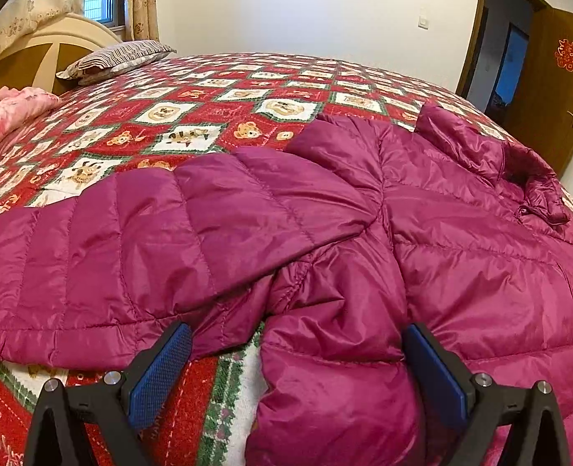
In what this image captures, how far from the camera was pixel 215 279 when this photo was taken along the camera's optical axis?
0.103m

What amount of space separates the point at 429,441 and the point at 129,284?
0.141 meters

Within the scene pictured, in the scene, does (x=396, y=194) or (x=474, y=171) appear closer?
(x=396, y=194)

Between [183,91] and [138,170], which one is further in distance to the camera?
[183,91]

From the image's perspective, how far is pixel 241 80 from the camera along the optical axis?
47.8 centimetres

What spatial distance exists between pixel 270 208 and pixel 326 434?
0.335 ft

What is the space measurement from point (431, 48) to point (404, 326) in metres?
2.310

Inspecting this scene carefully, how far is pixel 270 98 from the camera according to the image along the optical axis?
0.360 meters

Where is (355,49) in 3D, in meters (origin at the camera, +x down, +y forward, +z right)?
(-1.438, 1.564, 0.515)

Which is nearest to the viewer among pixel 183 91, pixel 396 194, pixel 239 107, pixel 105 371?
pixel 105 371

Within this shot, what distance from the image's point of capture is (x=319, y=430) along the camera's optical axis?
62 mm

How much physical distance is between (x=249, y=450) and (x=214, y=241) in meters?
0.089

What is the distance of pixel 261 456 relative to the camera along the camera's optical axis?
0.058 meters

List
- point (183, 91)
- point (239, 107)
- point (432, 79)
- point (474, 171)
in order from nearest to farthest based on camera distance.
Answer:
point (474, 171), point (239, 107), point (183, 91), point (432, 79)

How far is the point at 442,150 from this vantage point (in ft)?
0.752

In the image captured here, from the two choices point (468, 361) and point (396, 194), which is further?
point (396, 194)

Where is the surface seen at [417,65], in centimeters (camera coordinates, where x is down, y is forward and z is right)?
(-138.1, 155.3, 103.6)

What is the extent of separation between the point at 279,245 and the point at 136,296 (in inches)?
2.78

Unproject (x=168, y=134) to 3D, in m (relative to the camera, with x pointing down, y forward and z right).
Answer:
(-0.121, 0.274, -0.144)

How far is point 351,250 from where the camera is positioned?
0.111 m

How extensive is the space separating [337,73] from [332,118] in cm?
56.4

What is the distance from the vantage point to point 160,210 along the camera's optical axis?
0.441 ft

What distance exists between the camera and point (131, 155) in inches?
9.54
